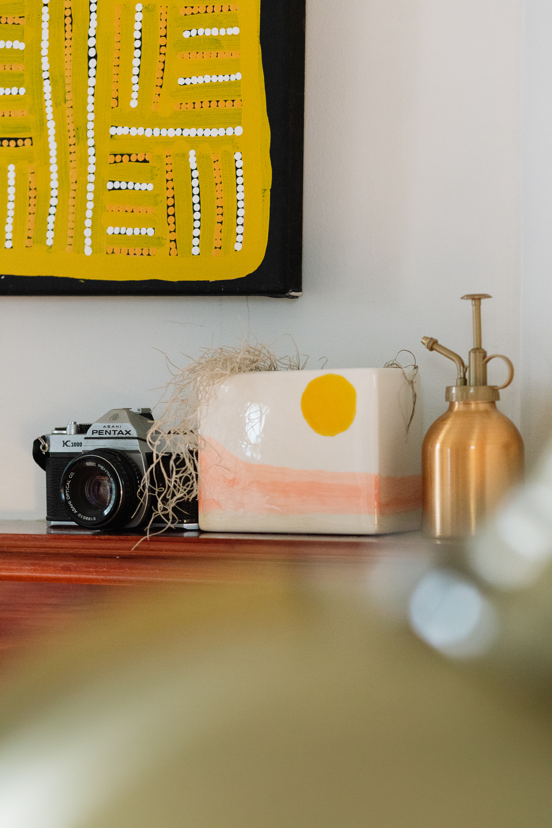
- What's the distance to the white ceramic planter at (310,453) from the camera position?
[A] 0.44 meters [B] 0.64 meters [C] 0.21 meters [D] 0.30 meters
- B
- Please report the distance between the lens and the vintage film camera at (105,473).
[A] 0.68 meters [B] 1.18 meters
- A
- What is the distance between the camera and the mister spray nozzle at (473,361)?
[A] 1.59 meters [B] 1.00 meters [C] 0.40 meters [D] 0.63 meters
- D
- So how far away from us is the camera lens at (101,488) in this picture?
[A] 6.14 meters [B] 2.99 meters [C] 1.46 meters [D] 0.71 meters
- D
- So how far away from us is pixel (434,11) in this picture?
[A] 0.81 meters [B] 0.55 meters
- A
